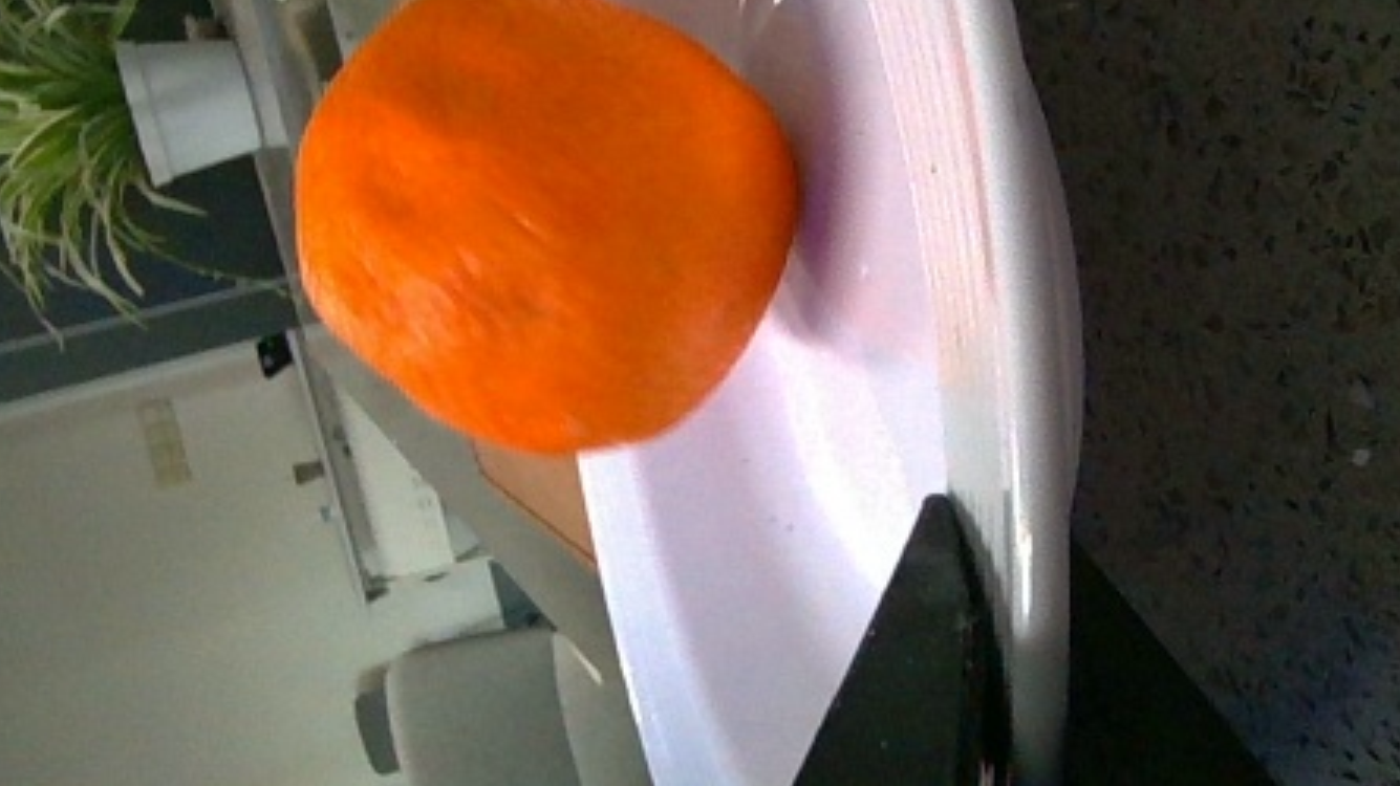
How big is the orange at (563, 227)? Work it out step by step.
Real span ≈ 6.4 cm
Edges: (319, 105), (755, 323)
Span in pixels = √((755 − 319)² + (323 − 105)²) = 487 px
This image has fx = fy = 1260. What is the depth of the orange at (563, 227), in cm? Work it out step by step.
Distance from the camera = focal length × real span ÷ span in pixels = 1260 × 6.4 ÷ 487 = 16.6 cm
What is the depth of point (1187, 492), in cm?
15.0
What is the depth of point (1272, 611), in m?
0.14
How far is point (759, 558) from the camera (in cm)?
21.2
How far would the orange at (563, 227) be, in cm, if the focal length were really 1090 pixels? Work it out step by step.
Distance from the camera = focal length × real span ÷ span in pixels = 1090 × 6.4 ÷ 487 = 14.3 cm
